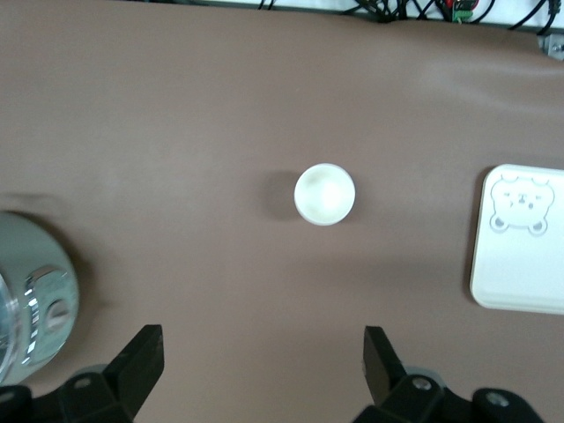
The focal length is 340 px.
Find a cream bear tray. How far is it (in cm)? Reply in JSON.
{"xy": [517, 269], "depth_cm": 53.4}
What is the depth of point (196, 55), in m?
0.504
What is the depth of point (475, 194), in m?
0.528
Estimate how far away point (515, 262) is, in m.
0.533
